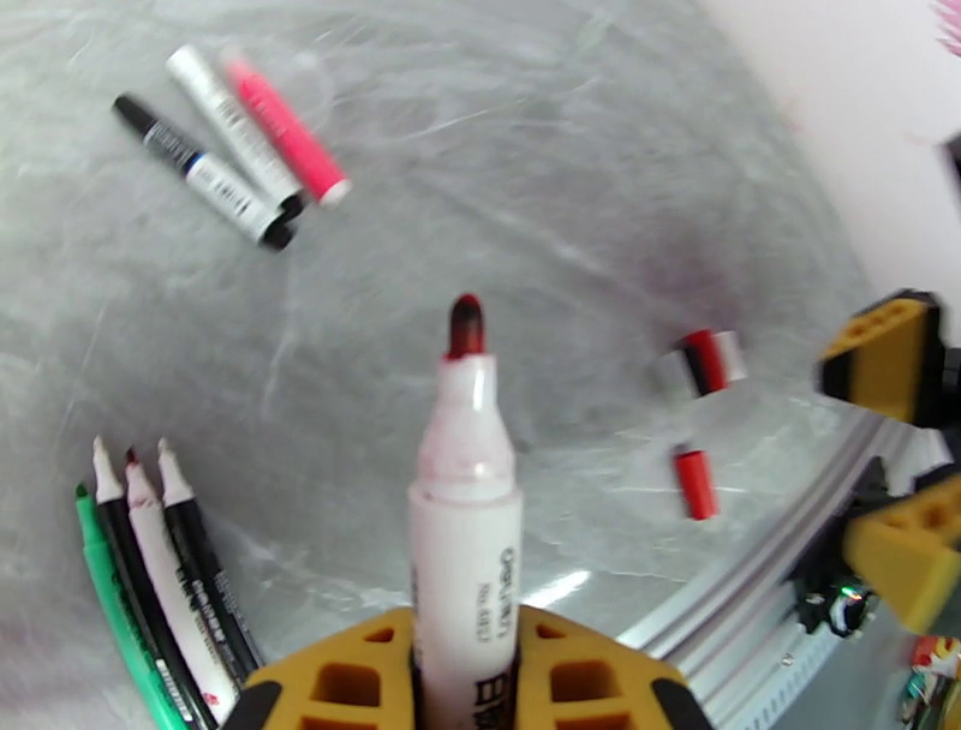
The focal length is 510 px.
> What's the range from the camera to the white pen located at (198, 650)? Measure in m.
0.155
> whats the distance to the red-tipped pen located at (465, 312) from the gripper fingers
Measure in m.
0.063
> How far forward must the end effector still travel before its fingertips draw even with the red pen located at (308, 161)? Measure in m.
0.185
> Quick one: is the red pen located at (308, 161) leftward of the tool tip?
yes
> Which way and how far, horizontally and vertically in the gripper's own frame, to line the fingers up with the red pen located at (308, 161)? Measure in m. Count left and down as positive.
[0.080, -0.077]
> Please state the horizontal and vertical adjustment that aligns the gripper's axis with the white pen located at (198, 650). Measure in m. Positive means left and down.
[0.110, 0.083]
